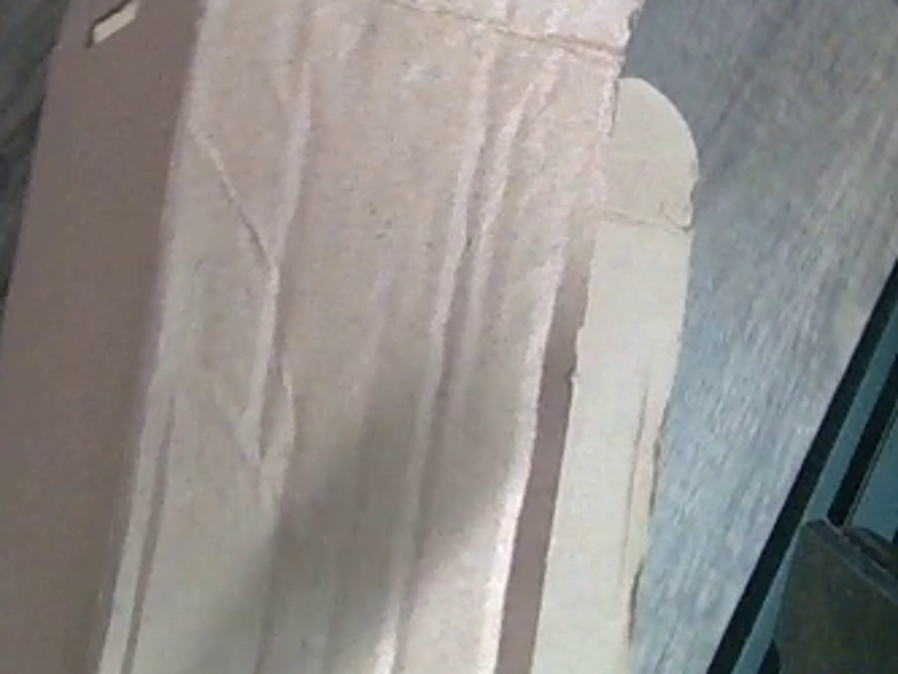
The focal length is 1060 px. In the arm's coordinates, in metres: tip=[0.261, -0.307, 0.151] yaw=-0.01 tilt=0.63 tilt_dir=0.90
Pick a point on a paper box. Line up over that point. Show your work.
Paper box: at (265, 586)
Spot straight below the gripper: (255, 546)
Error right in the image ≈ 0.001 m
Error up in the image ≈ -0.005 m
Image right, in the arm's axes = (cos(yaw), sin(yaw)) = (cos(-0.01), sin(-0.01)) = (1.000, -0.010)
Image up, in the arm's axes = (-sin(yaw), cos(yaw)) = (0.010, 1.000)
Move = error right * image right + error up * image up = 0.001 * (1.000, -0.010) + (-0.005) * (0.010, 1.000) = (0.001, -0.005) m
Target = tip + move = (0.261, -0.307) + (0.001, -0.005) = (0.262, -0.312) m
Distance to move = sqrt(0.001^2 + (-0.005)^2) = 0.005 m
Lined up before moving (within 0.02 m)? 0.005 < 0.02, so yes
